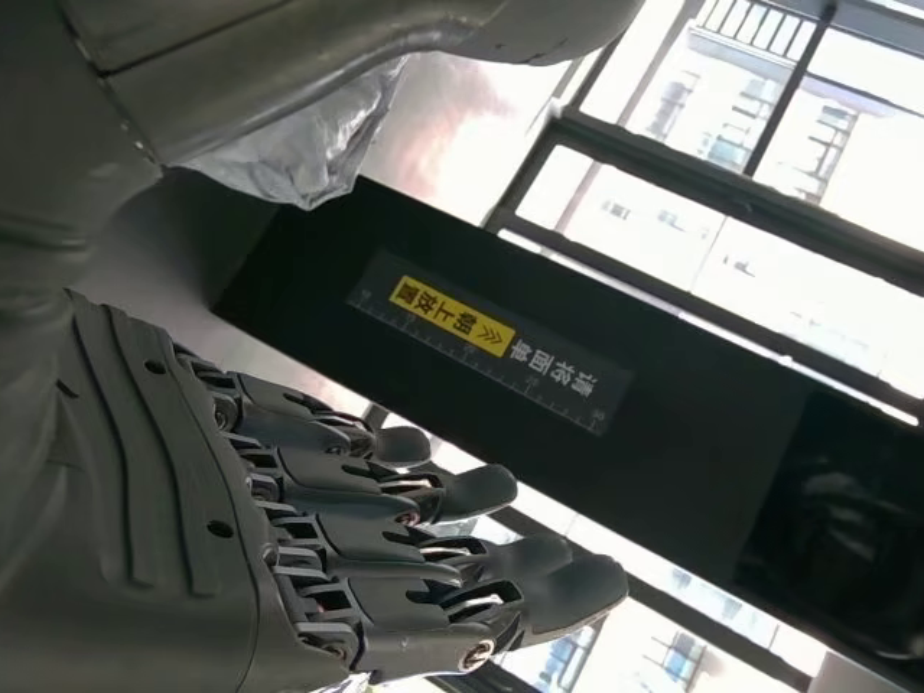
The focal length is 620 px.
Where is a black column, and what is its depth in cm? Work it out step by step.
Position in the image: (601, 432)
Edges: (619, 533), (711, 333)
Span in pixels = √((711 − 619)² + (533 − 333)²) = 220 px
True span ≈ 14.7 cm
Depth = focal length × true span / span in pixels = 620 × 14.7 / 220 = 41.4 cm
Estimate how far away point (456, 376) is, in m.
0.421
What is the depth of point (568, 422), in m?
0.411
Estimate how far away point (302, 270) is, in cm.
44.4
